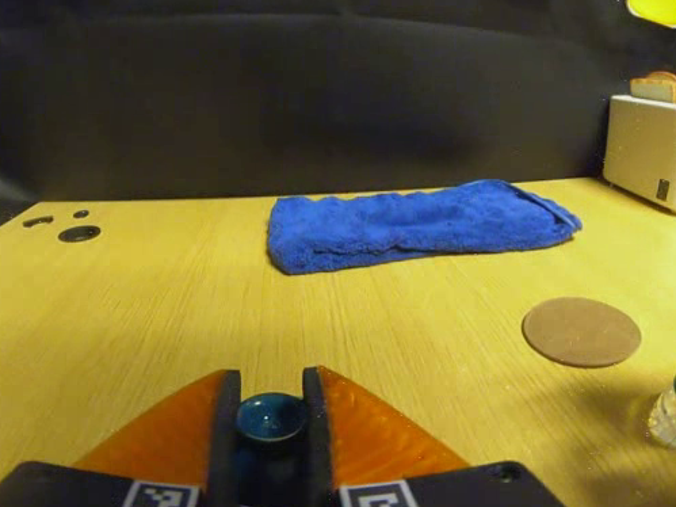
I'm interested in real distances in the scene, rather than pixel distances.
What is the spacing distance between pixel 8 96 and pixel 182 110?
0.245 meters

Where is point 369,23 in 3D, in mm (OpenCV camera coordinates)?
(47, -296, 436)

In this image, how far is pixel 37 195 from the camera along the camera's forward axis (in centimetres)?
51.2

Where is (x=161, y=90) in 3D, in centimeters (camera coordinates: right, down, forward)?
(-20.7, -21.7, 44.8)

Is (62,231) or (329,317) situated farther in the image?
(62,231)

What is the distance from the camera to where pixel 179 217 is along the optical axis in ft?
1.741

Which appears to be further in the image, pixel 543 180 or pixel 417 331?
pixel 543 180

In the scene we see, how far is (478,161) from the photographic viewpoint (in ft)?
1.916

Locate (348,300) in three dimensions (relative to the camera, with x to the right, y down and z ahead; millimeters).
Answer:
(10, 44, 356)

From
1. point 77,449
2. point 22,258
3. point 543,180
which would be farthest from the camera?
point 543,180

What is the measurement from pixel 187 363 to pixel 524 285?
0.920ft

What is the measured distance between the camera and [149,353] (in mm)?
280

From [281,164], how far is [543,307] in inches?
14.66

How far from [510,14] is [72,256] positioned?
630 millimetres

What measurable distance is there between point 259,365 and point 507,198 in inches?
14.68

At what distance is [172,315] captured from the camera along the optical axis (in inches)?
12.90

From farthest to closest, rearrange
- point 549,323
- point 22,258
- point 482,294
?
point 22,258 > point 482,294 > point 549,323

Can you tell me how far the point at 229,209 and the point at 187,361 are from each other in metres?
0.319

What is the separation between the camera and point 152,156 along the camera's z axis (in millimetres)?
505

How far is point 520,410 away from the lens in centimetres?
22.6

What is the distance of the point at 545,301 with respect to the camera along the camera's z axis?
330mm

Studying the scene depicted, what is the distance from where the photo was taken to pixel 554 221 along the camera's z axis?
43.6cm

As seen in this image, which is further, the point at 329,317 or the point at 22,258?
the point at 22,258
